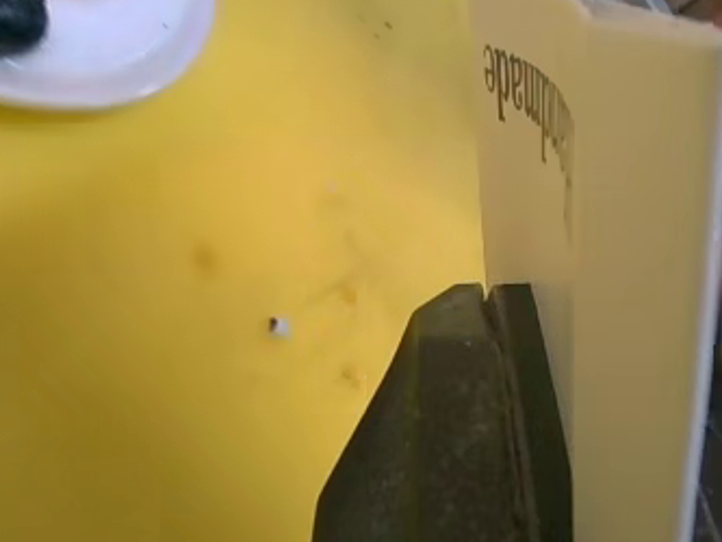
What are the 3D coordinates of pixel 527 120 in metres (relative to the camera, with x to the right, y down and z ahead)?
(0.015, -0.013, 0.073)

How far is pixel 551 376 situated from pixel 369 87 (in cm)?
20.4

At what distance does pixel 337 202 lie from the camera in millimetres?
217

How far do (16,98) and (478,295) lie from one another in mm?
89

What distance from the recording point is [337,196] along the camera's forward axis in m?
0.218

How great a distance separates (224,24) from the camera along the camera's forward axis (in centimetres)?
21.0

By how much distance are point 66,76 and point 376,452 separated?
112mm

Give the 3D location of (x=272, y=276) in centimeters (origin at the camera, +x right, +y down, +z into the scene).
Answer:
(-1.9, 0.1, 18.6)

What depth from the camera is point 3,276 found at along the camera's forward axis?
13.8 cm

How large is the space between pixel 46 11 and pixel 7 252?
0.039 meters

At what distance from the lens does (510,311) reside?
0.077 m

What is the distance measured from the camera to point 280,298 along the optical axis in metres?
0.185

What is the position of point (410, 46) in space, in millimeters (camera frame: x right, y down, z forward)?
(18, -80, 300)

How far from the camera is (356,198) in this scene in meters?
0.225

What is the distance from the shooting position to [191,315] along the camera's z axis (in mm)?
164

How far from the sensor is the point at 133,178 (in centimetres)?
16.7
